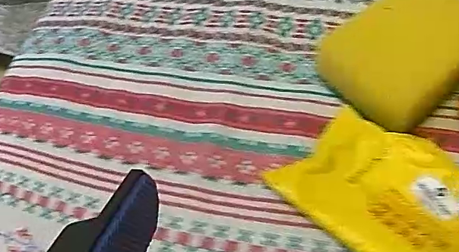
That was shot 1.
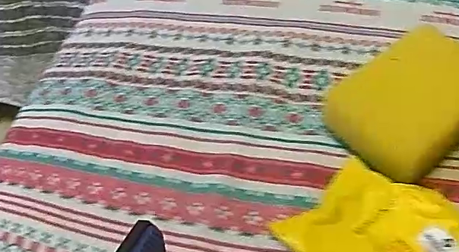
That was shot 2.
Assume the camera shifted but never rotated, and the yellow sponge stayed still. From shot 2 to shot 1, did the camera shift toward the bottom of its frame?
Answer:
yes
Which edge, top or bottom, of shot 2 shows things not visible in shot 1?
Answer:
top
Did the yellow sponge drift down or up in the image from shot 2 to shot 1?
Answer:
up
